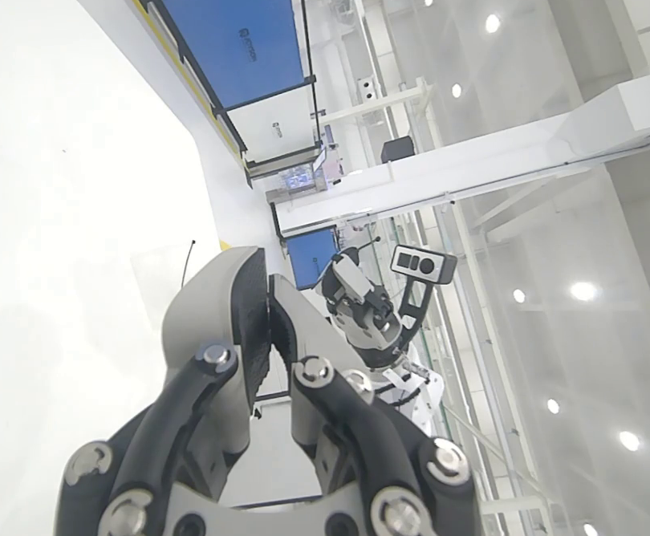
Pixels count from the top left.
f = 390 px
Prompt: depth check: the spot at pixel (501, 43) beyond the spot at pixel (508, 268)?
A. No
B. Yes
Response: A

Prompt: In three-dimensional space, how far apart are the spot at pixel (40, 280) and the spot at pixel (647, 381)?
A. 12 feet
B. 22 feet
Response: A

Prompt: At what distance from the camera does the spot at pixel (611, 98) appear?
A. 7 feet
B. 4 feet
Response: A

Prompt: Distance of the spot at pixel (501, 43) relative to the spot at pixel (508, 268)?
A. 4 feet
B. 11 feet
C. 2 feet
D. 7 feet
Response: D

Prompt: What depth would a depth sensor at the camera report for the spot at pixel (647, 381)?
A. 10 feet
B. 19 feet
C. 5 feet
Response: A

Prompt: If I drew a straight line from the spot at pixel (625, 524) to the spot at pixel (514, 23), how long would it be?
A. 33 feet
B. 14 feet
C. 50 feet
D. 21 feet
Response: B

